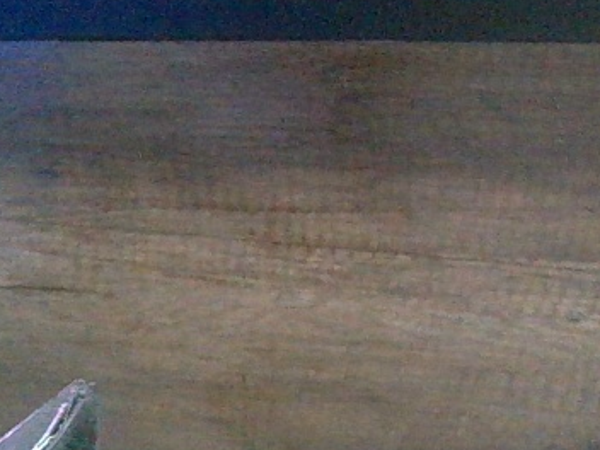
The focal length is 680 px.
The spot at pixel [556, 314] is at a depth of 29.2 centimeters.
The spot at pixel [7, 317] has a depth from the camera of 32.2 centimeters.
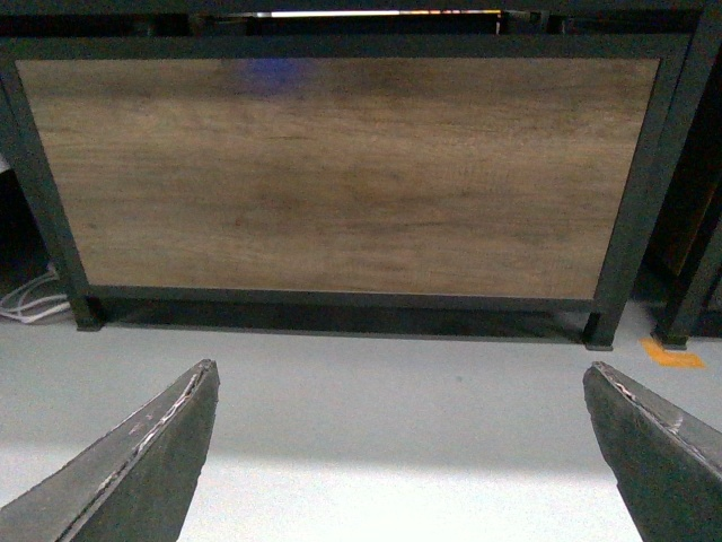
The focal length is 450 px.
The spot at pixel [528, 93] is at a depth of 67.0 centimeters.
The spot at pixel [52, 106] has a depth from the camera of 72.5 centimeters.
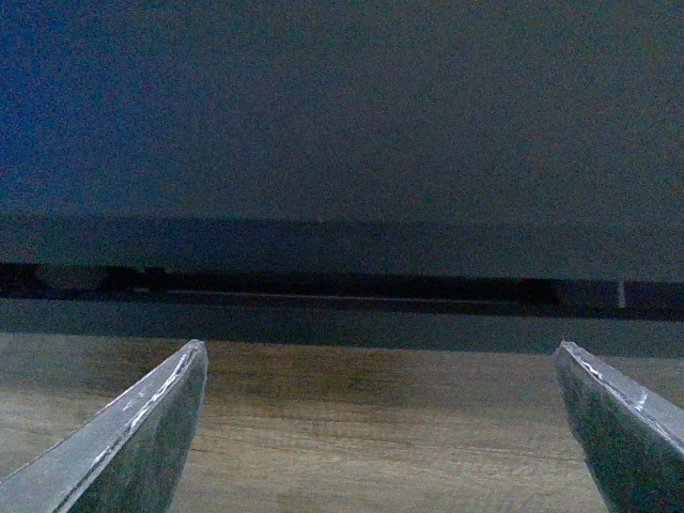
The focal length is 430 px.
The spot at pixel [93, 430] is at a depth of 7.0 centimeters.
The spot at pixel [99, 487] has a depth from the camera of 6.4 centimeters.
